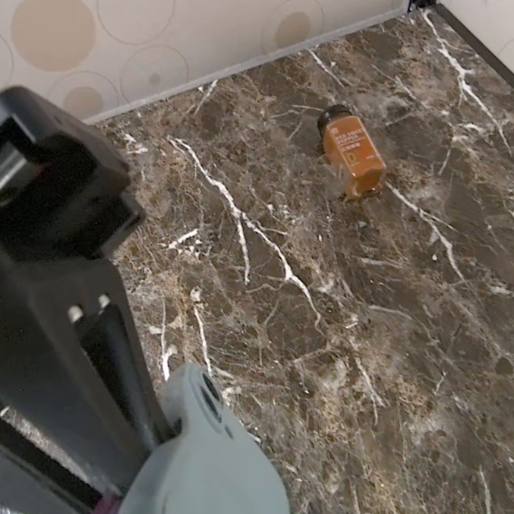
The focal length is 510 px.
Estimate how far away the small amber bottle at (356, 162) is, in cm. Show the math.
Real size ≈ 11.1 cm
Edge pixels: (332, 107), (370, 194)
Apparent size = √((370 - 332)² + (194 - 107)²) = 95 px
Distance = focal length · real size / apparent size = 510 · 11.1 / 95 = 59.6 cm
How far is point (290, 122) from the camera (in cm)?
66.3
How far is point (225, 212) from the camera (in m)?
0.598
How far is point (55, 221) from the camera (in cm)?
13.3
